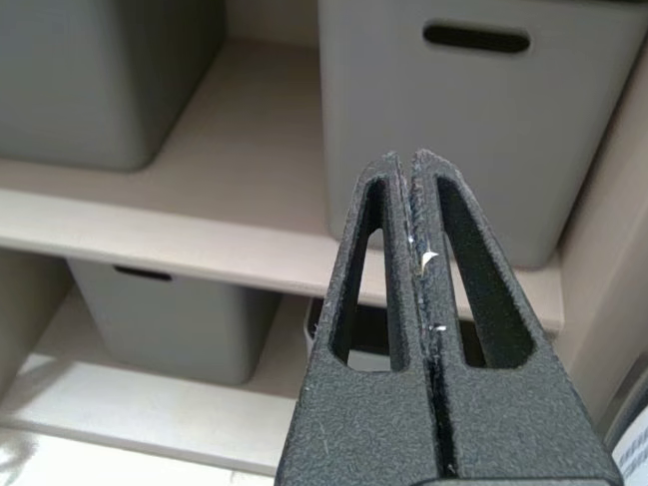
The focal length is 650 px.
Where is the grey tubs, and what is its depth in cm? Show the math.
Pixel: (480, 74)
Edges: (321, 68), (617, 104)
Size in the image = sqrt((617 - 321)^2 + (104 - 68)^2) = 298 px
True size: about 23.8 cm
Distance from the camera = focal length * true size / size in the image = 650 * 23.8 / 298 = 51.9 cm
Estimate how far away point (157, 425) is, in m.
0.940
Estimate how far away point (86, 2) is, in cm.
58.2
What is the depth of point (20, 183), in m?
0.718
